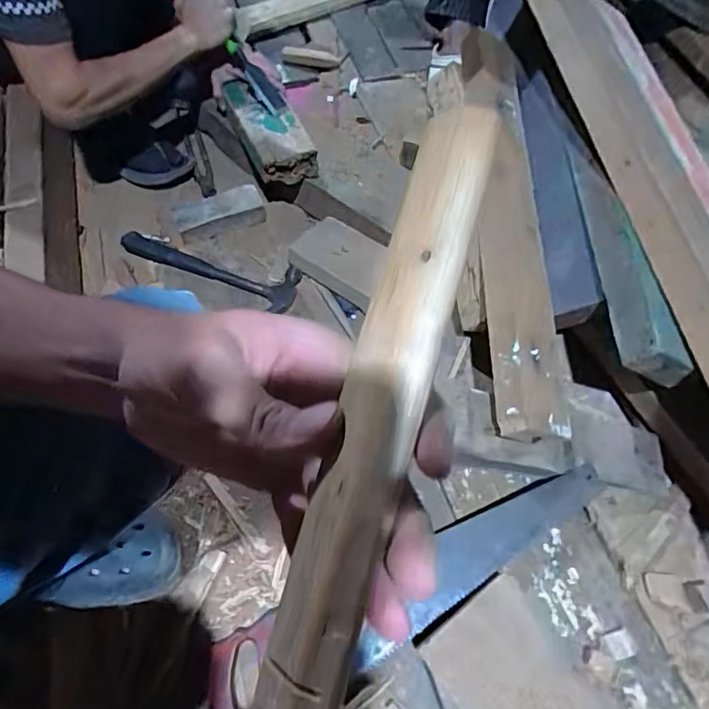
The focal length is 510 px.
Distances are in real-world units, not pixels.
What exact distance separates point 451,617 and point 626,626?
22.4cm

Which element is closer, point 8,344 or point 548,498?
point 8,344

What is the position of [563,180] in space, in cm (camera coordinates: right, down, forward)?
(32.0, -27.3, 81.5)

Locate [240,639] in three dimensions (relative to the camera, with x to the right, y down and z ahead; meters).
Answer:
(-0.141, 0.344, 0.615)

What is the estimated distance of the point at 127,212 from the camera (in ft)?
3.225

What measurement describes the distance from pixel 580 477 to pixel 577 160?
476 mm

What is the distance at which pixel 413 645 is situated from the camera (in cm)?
63.2

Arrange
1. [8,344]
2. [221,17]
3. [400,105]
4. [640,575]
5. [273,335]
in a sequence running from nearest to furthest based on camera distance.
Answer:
[273,335] < [8,344] < [640,575] < [221,17] < [400,105]

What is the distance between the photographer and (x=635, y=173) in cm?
72.8

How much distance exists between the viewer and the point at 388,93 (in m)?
1.177

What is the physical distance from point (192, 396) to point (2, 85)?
1.127m

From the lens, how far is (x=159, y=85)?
1037mm

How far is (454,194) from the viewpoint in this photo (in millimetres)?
164

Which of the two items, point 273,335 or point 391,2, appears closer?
point 273,335

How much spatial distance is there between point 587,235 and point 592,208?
41 millimetres

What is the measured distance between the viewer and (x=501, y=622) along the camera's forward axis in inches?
24.42

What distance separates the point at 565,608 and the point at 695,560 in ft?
0.629

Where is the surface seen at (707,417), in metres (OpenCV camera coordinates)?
(0.441, 0.078, 0.684)

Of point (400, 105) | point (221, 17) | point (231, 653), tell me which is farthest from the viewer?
point (400, 105)

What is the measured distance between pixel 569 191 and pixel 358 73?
2.088 feet

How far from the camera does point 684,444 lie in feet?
2.383

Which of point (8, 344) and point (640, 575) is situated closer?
point (8, 344)

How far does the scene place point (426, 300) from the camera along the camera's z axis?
0.160 m
